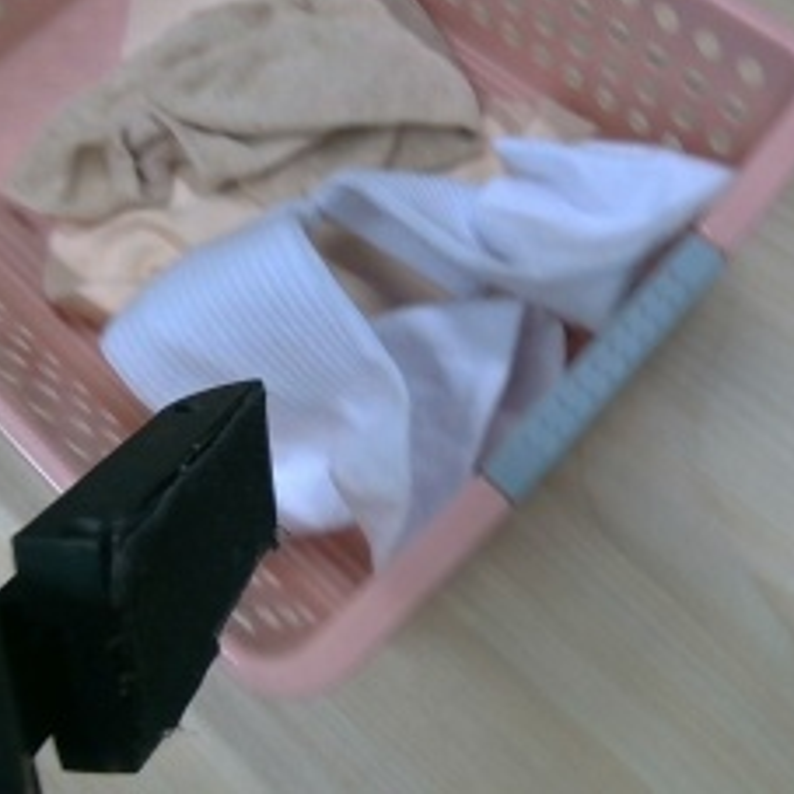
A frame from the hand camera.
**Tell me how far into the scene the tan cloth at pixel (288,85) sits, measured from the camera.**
0.268 meters

